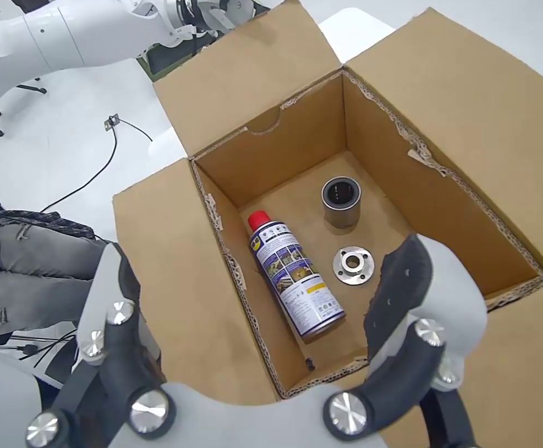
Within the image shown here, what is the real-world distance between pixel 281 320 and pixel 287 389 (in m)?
0.113

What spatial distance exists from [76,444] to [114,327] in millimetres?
30

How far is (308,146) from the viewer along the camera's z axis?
1.379 feet

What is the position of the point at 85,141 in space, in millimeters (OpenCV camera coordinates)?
(-1245, -547, 1680)

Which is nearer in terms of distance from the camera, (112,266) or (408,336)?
(408,336)

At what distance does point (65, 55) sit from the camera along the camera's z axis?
13.98 inches

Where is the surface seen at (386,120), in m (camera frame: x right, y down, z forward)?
(0.127, -0.115, 0.296)

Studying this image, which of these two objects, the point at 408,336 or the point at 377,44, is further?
the point at 377,44

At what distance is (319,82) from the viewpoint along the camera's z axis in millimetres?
334

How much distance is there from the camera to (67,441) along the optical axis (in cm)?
5.6

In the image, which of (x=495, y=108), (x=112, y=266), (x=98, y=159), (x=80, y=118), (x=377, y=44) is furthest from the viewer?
(x=80, y=118)

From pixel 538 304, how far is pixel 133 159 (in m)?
1.686

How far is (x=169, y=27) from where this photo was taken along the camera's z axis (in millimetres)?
390

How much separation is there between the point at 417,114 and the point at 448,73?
0.060 m

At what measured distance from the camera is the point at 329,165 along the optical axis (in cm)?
45.7

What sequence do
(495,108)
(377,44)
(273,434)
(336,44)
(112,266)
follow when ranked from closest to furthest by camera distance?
(273,434)
(112,266)
(495,108)
(377,44)
(336,44)

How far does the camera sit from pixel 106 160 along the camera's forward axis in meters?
1.537

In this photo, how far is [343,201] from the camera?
1.293 feet

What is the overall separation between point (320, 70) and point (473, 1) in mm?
1868

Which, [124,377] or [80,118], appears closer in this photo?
[124,377]

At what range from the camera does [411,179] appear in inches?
12.10

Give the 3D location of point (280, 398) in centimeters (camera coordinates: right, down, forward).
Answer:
(0.7, 14.6, 21.1)

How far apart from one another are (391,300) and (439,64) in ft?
1.027
